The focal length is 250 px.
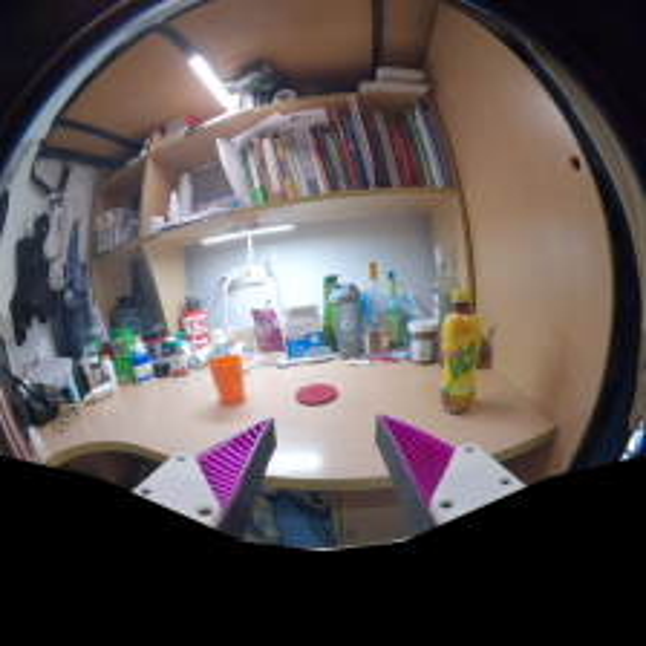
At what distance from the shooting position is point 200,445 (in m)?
0.35

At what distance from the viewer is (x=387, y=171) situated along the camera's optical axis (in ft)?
1.89

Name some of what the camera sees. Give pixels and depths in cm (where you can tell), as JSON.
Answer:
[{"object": "green cap", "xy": [459, 298], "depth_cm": 35.3}, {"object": "small flat red disc", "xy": [315, 396], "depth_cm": 51.4}, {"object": "orange cup", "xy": [226, 379], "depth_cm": 48.8}, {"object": "lit strip lamp", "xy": [255, 232]}, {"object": "ceiling light", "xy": [209, 79]}, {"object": "wooden side panel", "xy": [534, 260], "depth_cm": 31.9}]

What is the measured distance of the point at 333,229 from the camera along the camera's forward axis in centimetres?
96.3

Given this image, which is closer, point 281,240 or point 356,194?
point 356,194

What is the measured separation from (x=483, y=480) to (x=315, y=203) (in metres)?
0.68

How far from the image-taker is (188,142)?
0.62 meters

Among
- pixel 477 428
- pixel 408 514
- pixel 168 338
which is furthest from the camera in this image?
pixel 168 338

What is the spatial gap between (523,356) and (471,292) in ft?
0.86

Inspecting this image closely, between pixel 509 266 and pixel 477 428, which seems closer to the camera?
pixel 477 428

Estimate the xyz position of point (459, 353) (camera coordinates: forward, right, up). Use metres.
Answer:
(0.357, 0.215, -0.050)

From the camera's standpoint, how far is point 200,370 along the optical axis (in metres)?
0.74

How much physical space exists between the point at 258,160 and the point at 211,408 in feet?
2.24

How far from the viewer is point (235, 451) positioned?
10.5cm

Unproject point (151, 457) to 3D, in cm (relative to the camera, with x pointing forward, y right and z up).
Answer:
(31.6, -31.0, -24.3)

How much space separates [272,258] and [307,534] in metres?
1.22

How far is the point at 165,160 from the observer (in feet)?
2.20

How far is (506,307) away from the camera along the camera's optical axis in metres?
0.45
